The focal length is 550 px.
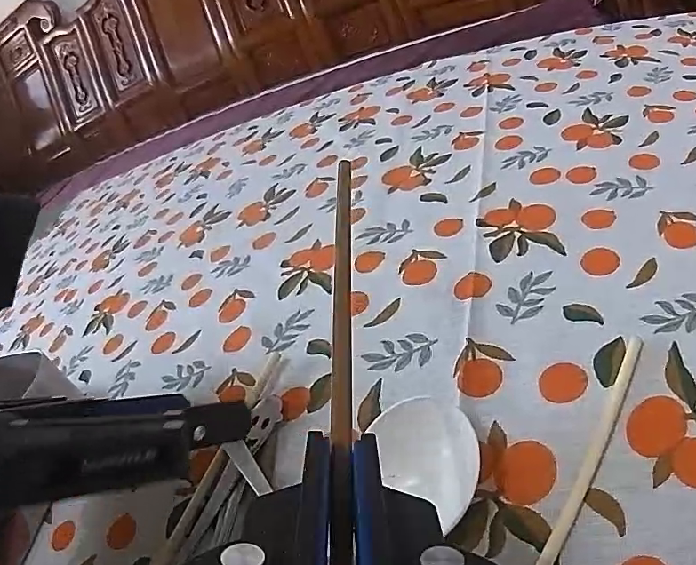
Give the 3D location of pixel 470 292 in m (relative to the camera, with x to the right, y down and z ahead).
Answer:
(0.064, 0.005, 0.281)

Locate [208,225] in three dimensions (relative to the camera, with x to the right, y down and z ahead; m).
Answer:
(-0.128, -0.054, 0.492)

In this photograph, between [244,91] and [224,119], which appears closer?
[224,119]

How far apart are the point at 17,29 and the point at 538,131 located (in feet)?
6.14

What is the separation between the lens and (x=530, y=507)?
0.586 feet

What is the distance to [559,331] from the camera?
23.7 centimetres

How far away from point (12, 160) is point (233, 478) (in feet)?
6.93

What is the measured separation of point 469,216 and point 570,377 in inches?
5.72

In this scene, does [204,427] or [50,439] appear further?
[204,427]

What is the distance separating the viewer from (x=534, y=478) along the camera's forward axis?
0.615 feet

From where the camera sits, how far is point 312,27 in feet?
4.09

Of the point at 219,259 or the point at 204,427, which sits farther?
the point at 219,259

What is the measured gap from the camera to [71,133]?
1.66m

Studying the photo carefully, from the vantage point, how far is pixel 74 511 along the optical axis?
27.0 centimetres

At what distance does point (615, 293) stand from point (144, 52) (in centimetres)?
154.6

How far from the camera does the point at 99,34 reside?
144.3 cm

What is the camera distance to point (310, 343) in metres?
0.30

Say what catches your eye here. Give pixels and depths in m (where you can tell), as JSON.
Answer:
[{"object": "dark brown chopstick", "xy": [343, 286]}, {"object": "white spoon", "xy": [424, 447], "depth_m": 0.197}, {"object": "pale chopstick", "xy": [588, 465], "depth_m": 0.179}]
